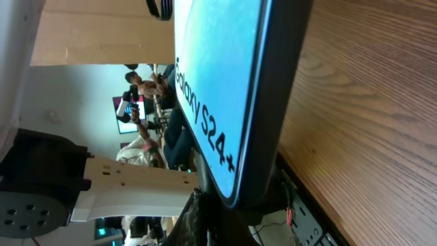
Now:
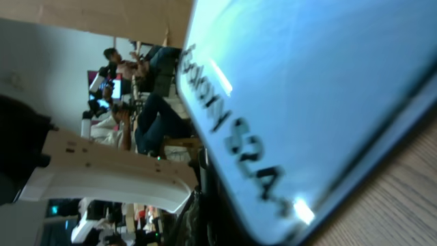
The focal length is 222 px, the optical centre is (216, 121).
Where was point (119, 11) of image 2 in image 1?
[133, 40]
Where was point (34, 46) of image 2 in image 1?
[65, 83]
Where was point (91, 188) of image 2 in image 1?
[128, 205]
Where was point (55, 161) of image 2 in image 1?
[95, 184]
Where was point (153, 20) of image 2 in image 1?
[165, 42]
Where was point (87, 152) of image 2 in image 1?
[121, 172]
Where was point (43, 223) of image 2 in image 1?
out of view
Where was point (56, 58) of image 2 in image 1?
[84, 91]
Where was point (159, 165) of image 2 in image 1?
[186, 177]
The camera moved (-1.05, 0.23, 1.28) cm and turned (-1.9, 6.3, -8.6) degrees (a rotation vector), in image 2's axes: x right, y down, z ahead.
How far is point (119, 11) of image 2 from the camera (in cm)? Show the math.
Match in image 1: (133, 40)
Lens distortion: small
Corrected for the turn = (133, 40) rotated by (1.9, -6.3, 8.6) degrees = (117, 13)
Shift in x = 117 − 119 = -2 px, too small to triangulate
Depth ≈ 68.6 cm
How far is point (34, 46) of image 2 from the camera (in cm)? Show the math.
Match in image 1: (65, 83)
Lens distortion: small
Corrected for the turn = (65, 83) rotated by (1.9, -6.3, 8.6) degrees = (34, 45)
Shift in y = 45 − 46 = -1 px, too small to triangulate
Depth ≈ 321.7 cm
